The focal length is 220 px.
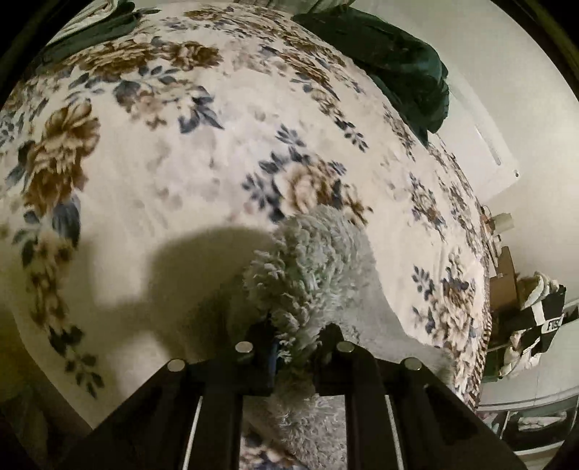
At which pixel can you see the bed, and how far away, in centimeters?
(181, 174), 21.3 centimeters

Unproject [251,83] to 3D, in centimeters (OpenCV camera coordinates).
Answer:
(-7.6, -29.8, 31.9)

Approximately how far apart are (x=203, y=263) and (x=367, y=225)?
9.84 inches

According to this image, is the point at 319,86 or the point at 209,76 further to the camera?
the point at 319,86

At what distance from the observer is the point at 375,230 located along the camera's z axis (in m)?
0.35

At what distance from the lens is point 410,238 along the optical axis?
406mm

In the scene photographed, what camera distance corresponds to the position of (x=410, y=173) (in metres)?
0.53

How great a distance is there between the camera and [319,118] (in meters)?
0.38

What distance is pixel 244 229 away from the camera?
0.766ft

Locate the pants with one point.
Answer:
(311, 268)

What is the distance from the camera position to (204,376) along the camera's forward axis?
0.203ft

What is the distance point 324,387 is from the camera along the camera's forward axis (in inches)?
2.49

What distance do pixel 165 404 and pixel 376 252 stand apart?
33.4 centimetres

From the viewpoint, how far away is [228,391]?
0.05 meters

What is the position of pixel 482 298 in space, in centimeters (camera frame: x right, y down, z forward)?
(78.4, 21.0, 65.8)

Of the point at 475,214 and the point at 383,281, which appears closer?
the point at 383,281

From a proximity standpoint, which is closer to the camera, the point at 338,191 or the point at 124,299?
the point at 124,299

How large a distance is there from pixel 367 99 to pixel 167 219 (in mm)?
689

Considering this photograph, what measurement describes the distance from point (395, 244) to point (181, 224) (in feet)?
1.10
